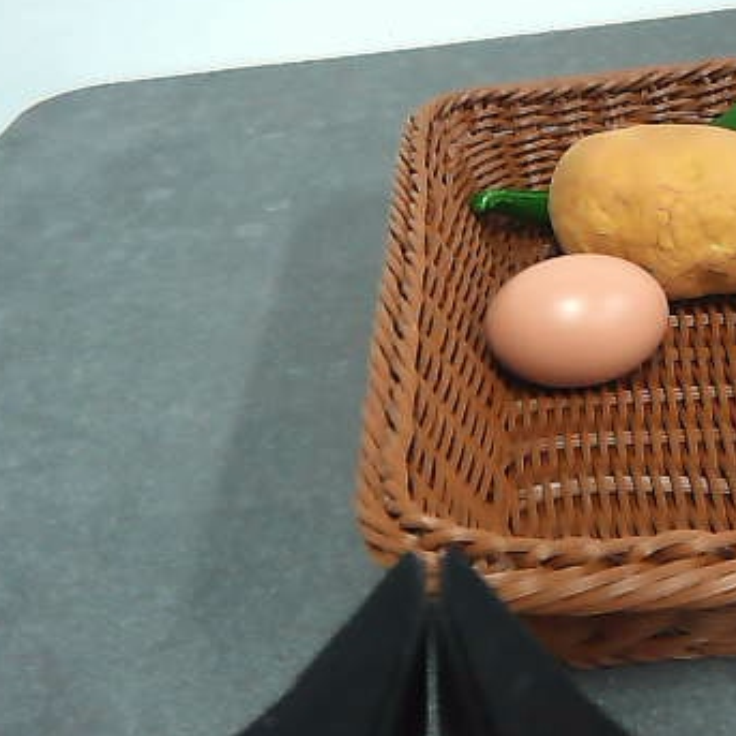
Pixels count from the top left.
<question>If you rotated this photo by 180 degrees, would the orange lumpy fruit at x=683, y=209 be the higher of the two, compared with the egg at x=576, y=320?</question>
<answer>no</answer>
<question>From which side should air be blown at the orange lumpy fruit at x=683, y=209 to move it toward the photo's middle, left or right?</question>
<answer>right</answer>
